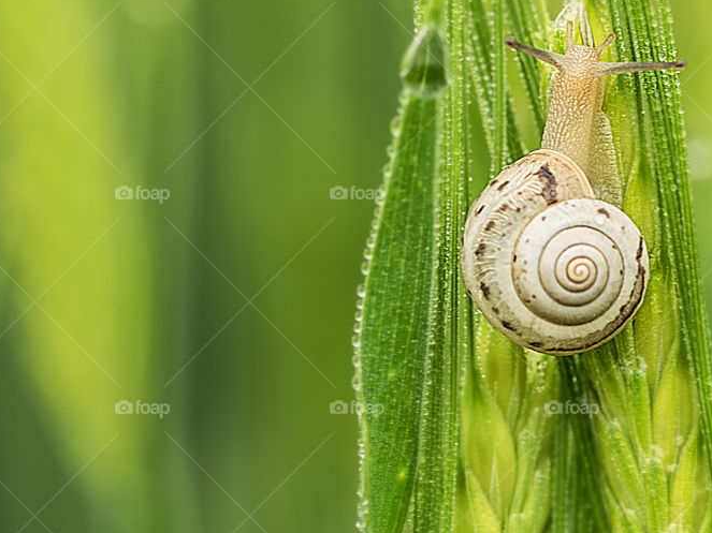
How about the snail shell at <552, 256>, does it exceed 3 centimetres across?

No

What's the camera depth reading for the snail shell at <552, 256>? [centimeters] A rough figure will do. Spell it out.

Seven centimetres

